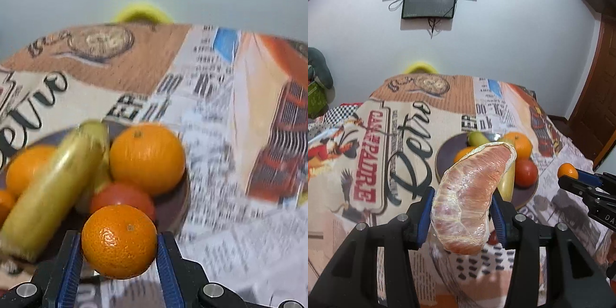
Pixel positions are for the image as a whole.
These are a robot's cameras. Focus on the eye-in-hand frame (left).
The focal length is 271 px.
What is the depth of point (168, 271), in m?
0.091
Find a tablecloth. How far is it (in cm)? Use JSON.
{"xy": [276, 191], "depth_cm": 22.5}
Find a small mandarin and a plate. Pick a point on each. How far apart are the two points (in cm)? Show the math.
Small mandarin: pixel (119, 241), depth ≈ 10.6 cm
Plate: pixel (179, 208), depth ≈ 21.2 cm
Gap in the image plane ≈ 4.9 cm
Depth gap = 21.2 - 10.6 = 10.6 cm
Straight-line distance = sqrt(gap in the image plane^2 + depth gap^2) = sqrt(4.9^2 + 10.6^2) = 11.7 cm
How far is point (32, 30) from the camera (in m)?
1.276
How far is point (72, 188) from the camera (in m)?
0.195
